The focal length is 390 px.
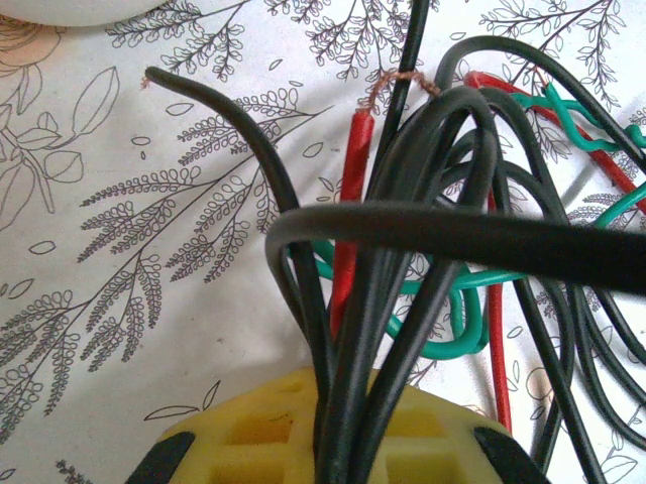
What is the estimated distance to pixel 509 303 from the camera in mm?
108

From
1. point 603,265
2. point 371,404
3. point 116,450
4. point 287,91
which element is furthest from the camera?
point 287,91

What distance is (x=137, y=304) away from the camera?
93 millimetres

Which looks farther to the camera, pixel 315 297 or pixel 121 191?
pixel 121 191

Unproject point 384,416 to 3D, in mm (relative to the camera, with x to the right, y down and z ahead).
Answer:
(7, 23, 51)

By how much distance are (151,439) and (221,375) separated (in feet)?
0.066

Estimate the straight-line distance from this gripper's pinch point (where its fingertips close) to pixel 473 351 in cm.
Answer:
3.8

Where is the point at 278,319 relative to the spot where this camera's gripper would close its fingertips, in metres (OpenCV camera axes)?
(-0.014, -0.015, 0.004)

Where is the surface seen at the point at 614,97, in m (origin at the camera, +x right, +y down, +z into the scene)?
(0.094, -0.047, 0.127)

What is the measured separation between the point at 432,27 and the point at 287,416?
0.117 metres

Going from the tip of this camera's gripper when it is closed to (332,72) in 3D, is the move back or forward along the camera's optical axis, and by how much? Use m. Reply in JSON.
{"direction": "forward", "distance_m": 0.019}

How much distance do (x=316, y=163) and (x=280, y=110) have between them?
18 mm

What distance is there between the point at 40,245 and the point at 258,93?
2.61 inches

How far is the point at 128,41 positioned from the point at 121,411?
0.094 m

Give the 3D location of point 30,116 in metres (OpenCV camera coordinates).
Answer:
(-0.074, -0.032, 0.097)

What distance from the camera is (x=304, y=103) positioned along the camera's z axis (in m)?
0.109

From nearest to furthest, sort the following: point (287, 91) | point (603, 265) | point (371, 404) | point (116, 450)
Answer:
point (603, 265) < point (371, 404) < point (116, 450) < point (287, 91)

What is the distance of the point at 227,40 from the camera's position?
0.358 feet

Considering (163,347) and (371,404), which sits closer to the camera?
(371,404)

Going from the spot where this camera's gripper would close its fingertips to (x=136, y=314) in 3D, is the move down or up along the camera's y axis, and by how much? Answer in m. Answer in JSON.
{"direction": "up", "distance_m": 0.017}

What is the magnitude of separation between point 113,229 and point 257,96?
51mm

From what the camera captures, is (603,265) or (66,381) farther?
(66,381)

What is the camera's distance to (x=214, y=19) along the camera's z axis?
11.0cm

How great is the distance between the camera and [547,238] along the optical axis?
0.031m

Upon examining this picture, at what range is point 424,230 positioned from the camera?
0.037 meters

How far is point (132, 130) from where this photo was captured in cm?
10.1

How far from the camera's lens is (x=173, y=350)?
0.093 m
